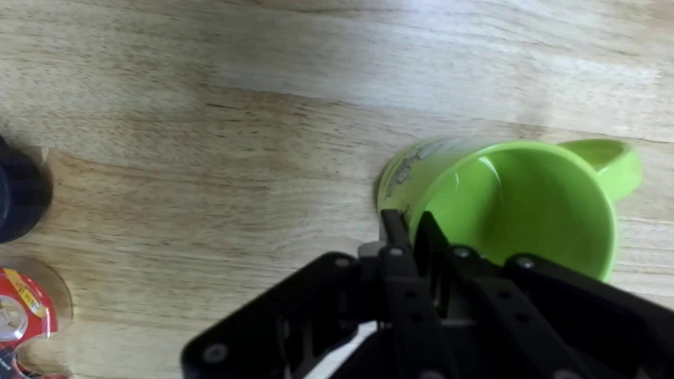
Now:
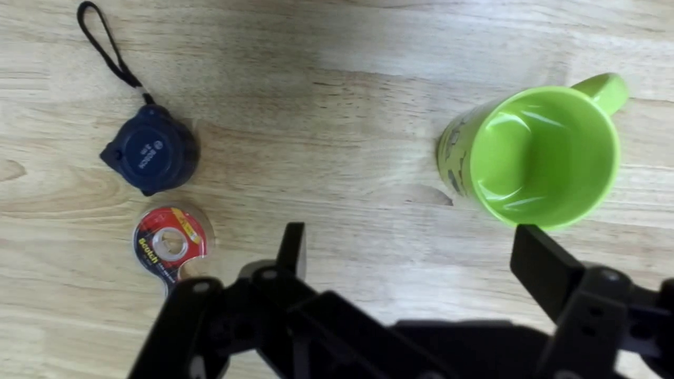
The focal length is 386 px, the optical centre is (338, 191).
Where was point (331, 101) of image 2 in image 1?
[230, 128]
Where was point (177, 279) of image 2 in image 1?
[12, 364]
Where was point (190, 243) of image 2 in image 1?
[31, 317]
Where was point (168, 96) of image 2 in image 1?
[7, 115]
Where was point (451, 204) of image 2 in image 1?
hidden
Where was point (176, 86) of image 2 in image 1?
[19, 103]
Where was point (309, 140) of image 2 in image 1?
[202, 179]
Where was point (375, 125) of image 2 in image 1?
[287, 160]
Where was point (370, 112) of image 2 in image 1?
[282, 144]
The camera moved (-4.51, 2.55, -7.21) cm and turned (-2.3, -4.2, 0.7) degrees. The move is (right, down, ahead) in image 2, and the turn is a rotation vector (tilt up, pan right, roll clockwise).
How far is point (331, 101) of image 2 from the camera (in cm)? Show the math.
Same point in image 1: (230, 128)
Lens distortion: small
Without the rotation = (230, 128) rotated by (2.3, 4.2, -0.7) degrees = (258, 114)
Shift in x = 258 - 331 = -73 px
Pixels from centre = 258 - 338 = -80 px
Depth = (focal length * move right - pixels from centre * move ahead) / shift = (386 * (-4.51) - (-80) * (-7.21)) / (-73) = (-1740.86 - 576.8) / (-73) = -2317.66 / (-73) = 31.7 cm
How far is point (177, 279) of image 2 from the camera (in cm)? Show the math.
Same point in image 1: (12, 364)
Lens distortion: small
Without the rotation = (12, 364) rotated by (2.3, 4.2, -0.7) degrees = (64, 340)
Shift in x = 64 - 177 = -113 px
Pixels from centre = 64 - 338 = -274 px
Depth = (focal length * move right - pixels from centre * move ahead) / shift = (386 * (-4.51) - (-274) * (-7.21)) / (-113) = (-1740.86 - 1975.54) / (-113) = -3716.4 / (-113) = 32.9 cm
